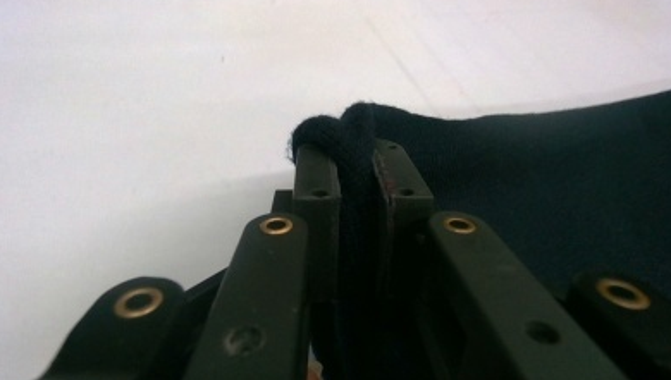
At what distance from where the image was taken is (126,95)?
17.9 centimetres

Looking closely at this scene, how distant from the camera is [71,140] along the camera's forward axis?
6.22 inches

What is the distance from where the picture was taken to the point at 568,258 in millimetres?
175

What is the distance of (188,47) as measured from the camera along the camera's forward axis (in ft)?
0.688

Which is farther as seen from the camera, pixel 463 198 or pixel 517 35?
pixel 517 35

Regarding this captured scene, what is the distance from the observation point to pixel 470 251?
0.070m

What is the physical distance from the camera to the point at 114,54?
0.637ft

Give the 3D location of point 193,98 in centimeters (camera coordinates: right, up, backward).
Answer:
(-7.2, 4.6, -18.7)

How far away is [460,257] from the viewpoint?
0.224ft

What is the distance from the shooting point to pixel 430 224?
0.259 feet

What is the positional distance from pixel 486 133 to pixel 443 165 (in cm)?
3.7

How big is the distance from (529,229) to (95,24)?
0.254m

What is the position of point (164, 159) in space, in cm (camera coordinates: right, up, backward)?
(-7.5, 1.4, -16.2)

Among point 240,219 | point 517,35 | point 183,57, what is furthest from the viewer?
point 517,35

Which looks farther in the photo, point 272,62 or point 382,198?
point 272,62

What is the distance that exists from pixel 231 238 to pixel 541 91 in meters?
0.229

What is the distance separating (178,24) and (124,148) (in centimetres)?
9.9

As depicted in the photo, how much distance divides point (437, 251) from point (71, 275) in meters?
0.126

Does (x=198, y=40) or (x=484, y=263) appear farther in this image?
(x=198, y=40)

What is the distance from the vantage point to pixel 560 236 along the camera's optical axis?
0.181 m

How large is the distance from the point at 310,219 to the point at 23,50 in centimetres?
19.6

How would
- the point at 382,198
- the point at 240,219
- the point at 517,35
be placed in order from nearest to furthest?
the point at 382,198, the point at 240,219, the point at 517,35

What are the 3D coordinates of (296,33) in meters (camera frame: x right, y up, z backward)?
(-0.025, 0.100, -0.239)
